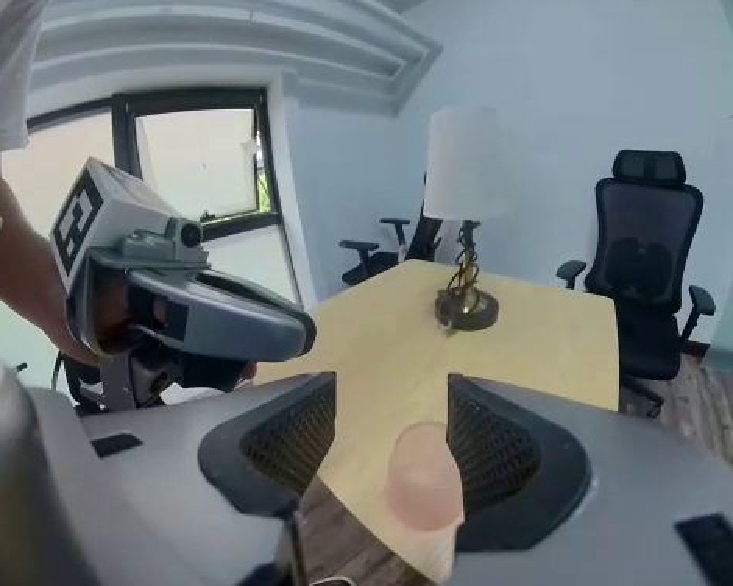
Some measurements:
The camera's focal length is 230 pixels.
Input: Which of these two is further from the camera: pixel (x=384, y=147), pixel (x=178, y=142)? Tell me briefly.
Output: Seen from the camera, of pixel (x=384, y=147) and pixel (x=178, y=142) the further one is pixel (x=384, y=147).
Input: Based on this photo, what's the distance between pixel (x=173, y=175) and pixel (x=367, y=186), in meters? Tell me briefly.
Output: As the crow flies, pixel (x=173, y=175) to pixel (x=367, y=186) is 1.32 meters.
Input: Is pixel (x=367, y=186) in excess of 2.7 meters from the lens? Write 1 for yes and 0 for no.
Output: 0
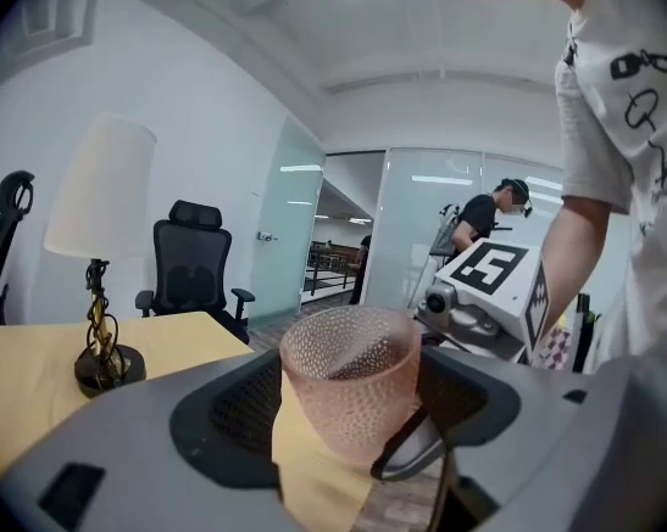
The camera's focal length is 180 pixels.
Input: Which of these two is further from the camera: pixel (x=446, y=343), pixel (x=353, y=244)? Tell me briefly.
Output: Seen from the camera, of pixel (x=446, y=343) and pixel (x=353, y=244) the further one is pixel (x=353, y=244).
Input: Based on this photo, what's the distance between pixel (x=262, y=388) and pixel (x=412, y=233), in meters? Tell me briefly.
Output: As the crow flies, pixel (x=262, y=388) to pixel (x=412, y=233) is 2.02 meters.
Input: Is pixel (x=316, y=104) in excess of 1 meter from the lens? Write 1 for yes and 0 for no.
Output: 1
